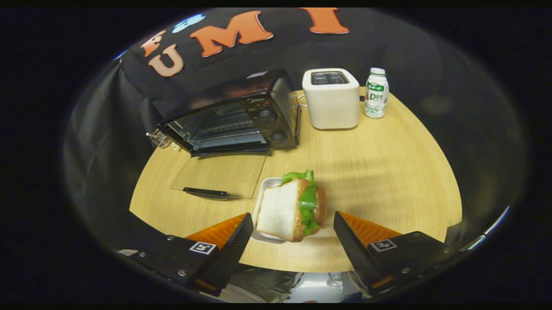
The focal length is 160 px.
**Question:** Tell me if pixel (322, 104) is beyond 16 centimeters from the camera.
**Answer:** yes

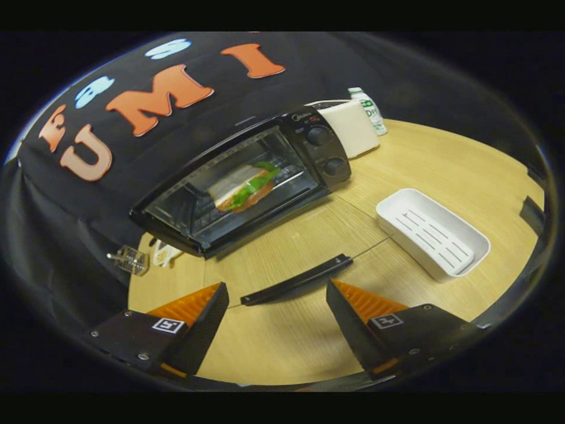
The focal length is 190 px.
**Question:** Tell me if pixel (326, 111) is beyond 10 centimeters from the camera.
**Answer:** yes

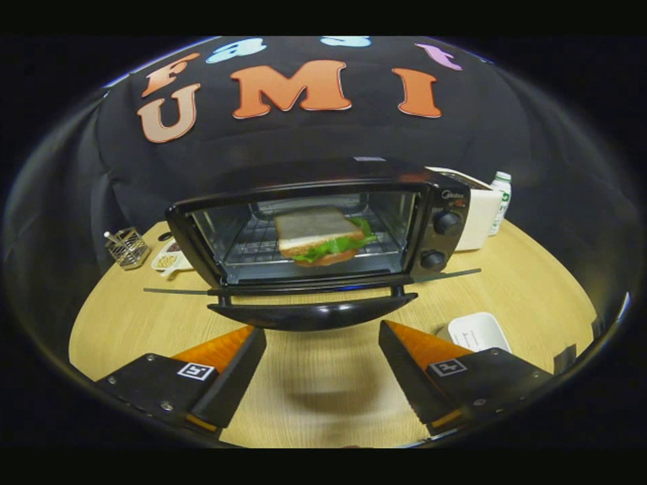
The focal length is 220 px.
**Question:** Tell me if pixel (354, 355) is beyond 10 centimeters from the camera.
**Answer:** yes

